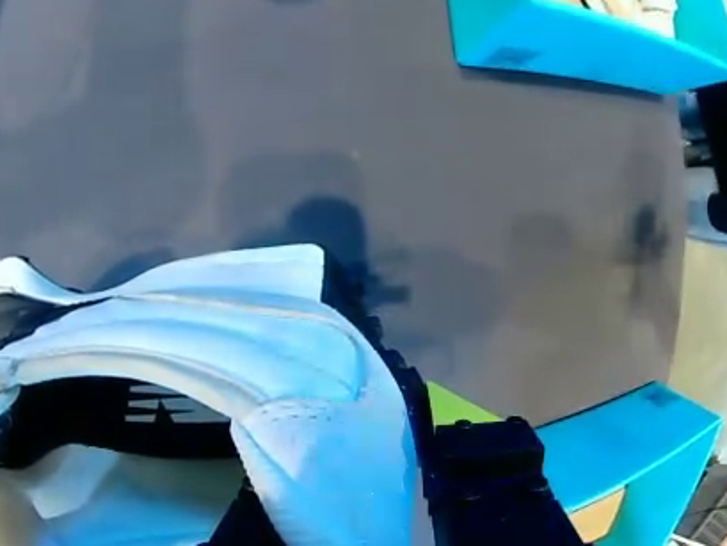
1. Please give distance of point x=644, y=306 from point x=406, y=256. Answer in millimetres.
328
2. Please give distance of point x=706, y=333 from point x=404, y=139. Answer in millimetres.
2155
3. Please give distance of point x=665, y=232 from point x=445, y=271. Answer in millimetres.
315
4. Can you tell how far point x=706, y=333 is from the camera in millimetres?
1380
